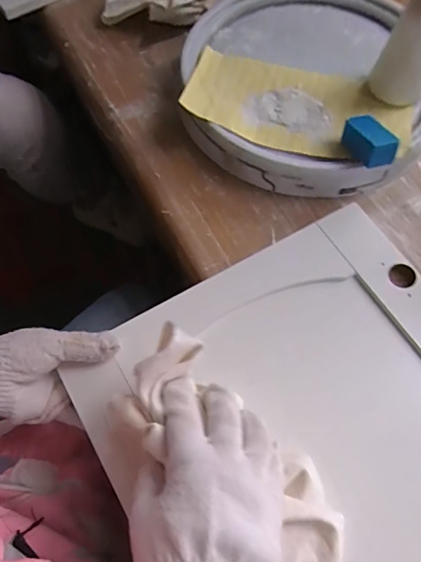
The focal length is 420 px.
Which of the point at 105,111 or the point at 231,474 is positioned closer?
the point at 231,474

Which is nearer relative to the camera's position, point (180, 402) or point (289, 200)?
point (180, 402)

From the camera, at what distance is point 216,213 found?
46.2 cm

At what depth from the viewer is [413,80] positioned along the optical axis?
49.3cm

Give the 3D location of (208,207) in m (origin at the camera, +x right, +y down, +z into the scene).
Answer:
(-0.003, -0.074, 0.461)

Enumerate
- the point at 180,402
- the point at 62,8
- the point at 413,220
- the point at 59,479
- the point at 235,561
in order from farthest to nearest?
the point at 62,8
the point at 413,220
the point at 59,479
the point at 180,402
the point at 235,561

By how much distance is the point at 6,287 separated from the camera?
119.7cm

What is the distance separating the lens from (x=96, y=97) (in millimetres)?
533

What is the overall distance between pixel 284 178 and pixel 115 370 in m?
0.259

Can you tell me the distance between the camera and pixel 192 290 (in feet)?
1.323

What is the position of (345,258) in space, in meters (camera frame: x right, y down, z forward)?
(0.128, -0.019, 0.423)

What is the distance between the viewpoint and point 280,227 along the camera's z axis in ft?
1.504

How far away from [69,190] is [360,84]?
517 mm

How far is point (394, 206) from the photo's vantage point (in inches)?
18.77

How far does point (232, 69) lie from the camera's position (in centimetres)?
52.3

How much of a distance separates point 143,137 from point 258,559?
17.25 inches

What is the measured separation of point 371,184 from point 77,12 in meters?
0.471

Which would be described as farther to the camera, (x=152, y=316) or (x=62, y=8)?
(x=62, y=8)

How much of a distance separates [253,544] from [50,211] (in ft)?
3.085

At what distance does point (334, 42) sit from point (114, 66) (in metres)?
0.264

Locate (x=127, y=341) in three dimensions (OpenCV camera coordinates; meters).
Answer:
(-0.077, 0.057, 0.384)

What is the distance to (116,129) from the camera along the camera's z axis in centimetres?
50.4

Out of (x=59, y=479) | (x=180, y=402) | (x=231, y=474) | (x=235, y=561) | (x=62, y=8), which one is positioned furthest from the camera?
(x=62, y=8)
